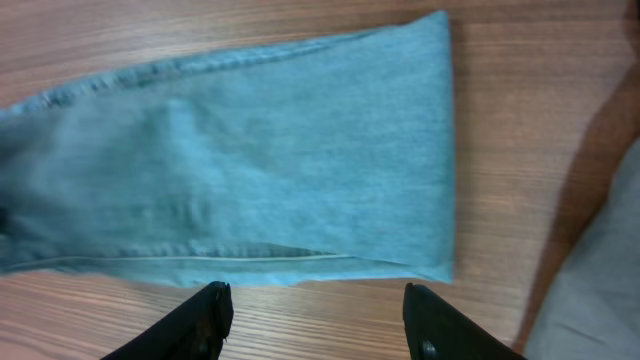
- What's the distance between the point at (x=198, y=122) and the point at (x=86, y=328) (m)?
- around 0.32 meters
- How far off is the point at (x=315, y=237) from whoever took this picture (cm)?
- around 29 centimeters
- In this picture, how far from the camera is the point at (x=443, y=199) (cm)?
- around 25 centimeters
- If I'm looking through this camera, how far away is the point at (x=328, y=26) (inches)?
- around 11 inches
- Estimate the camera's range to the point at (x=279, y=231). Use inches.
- around 12 inches
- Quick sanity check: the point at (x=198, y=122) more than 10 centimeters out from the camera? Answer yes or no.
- yes
